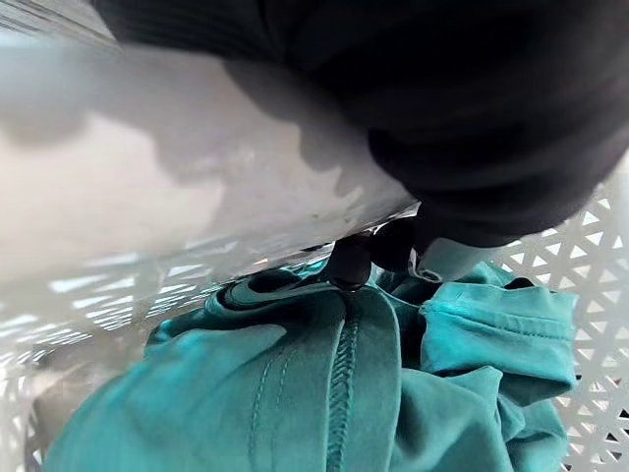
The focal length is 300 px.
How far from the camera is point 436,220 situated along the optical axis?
84 millimetres

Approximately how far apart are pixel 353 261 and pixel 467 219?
58 mm

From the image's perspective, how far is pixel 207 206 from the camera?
0.07 meters

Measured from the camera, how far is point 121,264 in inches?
2.98

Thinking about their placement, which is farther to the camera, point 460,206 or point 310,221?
point 310,221

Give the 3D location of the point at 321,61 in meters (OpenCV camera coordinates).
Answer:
(0.000, -0.029, 0.047)

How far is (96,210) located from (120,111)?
0.066 ft

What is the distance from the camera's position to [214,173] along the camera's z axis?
0.06 m

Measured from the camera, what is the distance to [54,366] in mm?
189

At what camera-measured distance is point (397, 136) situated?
57 mm

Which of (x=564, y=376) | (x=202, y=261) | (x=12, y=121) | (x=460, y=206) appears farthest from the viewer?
(x=564, y=376)

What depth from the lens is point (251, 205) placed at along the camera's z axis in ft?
0.24

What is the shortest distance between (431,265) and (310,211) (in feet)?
0.16

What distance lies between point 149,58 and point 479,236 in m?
0.08

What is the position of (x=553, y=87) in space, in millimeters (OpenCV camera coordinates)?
(32, -22, 41)

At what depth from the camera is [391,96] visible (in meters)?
0.05

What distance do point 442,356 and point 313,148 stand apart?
0.288 feet

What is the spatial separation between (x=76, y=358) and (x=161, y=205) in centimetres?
20.4

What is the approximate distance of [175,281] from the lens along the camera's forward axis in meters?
0.10

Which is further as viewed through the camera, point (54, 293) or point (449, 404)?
point (449, 404)

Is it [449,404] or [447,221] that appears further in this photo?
[449,404]

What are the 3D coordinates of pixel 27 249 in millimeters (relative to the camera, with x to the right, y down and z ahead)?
(-57, 1, 57)

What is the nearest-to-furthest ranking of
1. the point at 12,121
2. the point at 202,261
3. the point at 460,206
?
the point at 12,121
the point at 460,206
the point at 202,261
